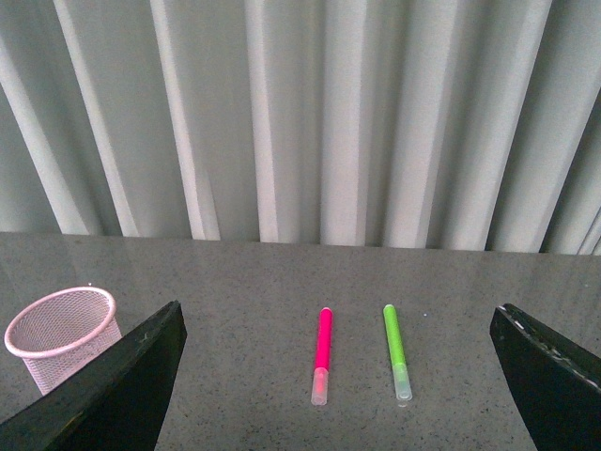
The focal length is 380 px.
Of the spot at pixel column 433, row 341 and the spot at pixel column 259, row 222, nearest the camera position is the spot at pixel column 433, row 341.
The pink pen at column 321, row 355 has a depth from the camera of 41.8 centimetres.
From the camera, the spot at pixel column 372, row 347 is more distant than the cup at column 62, row 335 by 6.4 centimetres.
The estimated depth of the spot at pixel column 394, row 403 from the camera is 37.7 centimetres.
The spot at pixel column 497, row 29 sits 48.5 centimetres from the camera.
